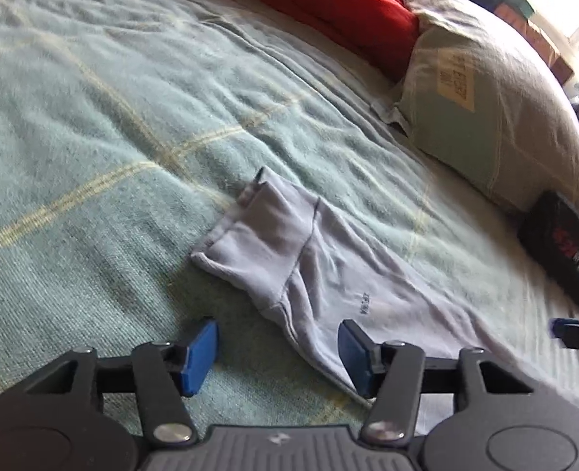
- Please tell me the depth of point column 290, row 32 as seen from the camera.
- 45.6 cm
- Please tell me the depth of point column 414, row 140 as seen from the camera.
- 41.4 cm
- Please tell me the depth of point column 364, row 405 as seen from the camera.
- 16.3 cm
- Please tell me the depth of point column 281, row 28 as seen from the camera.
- 45.2 cm
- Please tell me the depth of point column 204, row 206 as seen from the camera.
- 19.1 cm
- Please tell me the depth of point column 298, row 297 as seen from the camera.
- 17.7 cm
